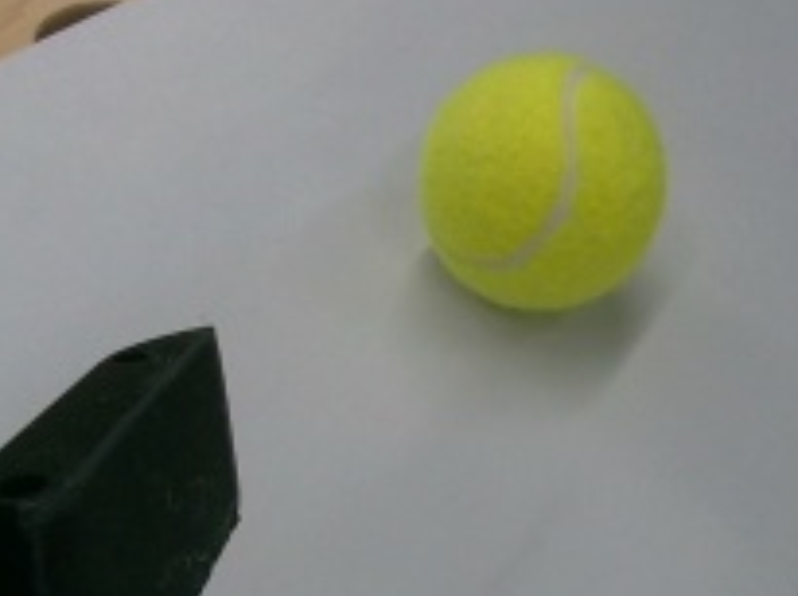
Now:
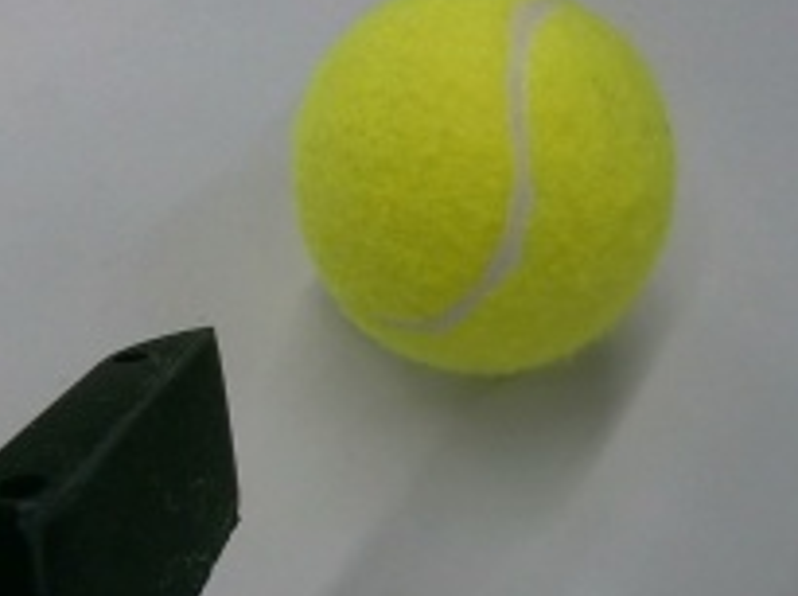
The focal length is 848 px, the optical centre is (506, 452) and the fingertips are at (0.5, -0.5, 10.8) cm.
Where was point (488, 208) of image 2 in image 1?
[549, 182]
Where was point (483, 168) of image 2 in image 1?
[547, 158]
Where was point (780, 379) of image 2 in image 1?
[749, 336]
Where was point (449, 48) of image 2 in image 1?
[528, 90]
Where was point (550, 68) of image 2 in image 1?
[588, 103]
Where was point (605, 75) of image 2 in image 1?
[621, 110]
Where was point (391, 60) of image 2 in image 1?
[491, 97]
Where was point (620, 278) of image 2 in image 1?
[631, 235]
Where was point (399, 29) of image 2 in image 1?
[496, 80]
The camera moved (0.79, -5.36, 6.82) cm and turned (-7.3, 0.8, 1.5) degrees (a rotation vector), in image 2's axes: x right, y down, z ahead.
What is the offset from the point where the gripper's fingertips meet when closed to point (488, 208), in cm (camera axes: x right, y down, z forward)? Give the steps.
In image 1: (549, 182)
Lens distortion: small
With the camera's turn undone = (549, 182) rotated by (7.3, -0.8, -1.5) degrees = (530, 57)
Shift in y = 57 - 208 = -151 px
Pixels from centre = 57 - 452 = -395 px
Depth = (focal length · move down - pixels from centre · move ahead) / shift = (848 · (-5.36) - (-395) · 6.82) / (-151) = (-4545.28 - (-2693.9)) / (-151) = -1851.38 / (-151) = 12.3 cm
Right of the camera = (x - centre x) · depth / focal length = (488 - 506) · 12.3 / 848 = -0.3 cm
Down from the camera = (y - centre y) · depth / focal length = (208 - 452) · 12.3 / 848 = -3.5 cm
Offset = (right, down, depth) - fingertips = (-0.3, -3.5, 12.3) - (0.5, -0.5, 10.8) = (-0.8, -3.0, 1.5) cm
Between the fingers? no
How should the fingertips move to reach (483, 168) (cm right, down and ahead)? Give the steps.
In image 1: (547, 158)
Lens distortion: small
With the camera's turn undone = (547, 158) rotated by (7.3, -0.8, -1.5) degrees = (527, 30)
Shift in y = 30 - 168 = -138 px
Pixels from centre = 30 - 452 = -422 px
Depth = (focal length · move down - pixels from centre · move ahead) / shift = (848 · (-5.36) - (-422) · 6.82) / (-138) = (-4545.28 - (-2878.04)) / (-138) = -1667.24 / (-138) = 12.1 cm
Right of the camera = (x - centre x) · depth / focal length = (483 - 506) · 12.1 / 848 = -0.3 cm
Down from the camera = (y - centre y) · depth / focal length = (168 - 452) · 12.1 / 848 = -4.1 cm
Offset = (right, down, depth) - fingertips = (-0.3, -4.1, 12.1) - (0.5, -0.5, 10.8) = (-0.8, -3.6, 1.3) cm
Between the fingers? no
